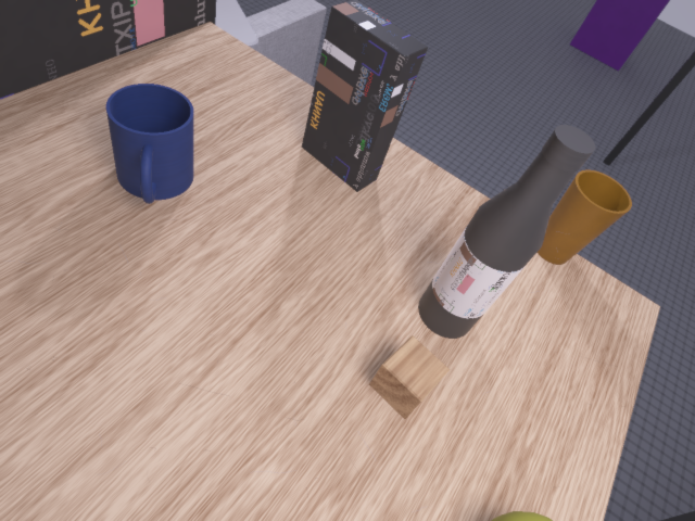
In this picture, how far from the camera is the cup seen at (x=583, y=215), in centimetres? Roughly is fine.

54

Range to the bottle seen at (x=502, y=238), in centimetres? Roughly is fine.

39

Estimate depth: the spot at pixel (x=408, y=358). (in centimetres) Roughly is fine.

42

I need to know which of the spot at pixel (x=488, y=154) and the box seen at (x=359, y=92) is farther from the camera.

spot at pixel (x=488, y=154)

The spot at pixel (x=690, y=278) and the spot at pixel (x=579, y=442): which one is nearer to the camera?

spot at pixel (x=579, y=442)

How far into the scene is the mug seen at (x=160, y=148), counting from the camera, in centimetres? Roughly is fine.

47

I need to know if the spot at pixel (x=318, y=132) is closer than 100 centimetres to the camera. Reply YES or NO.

YES

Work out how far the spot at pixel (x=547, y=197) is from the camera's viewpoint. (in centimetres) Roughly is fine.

37

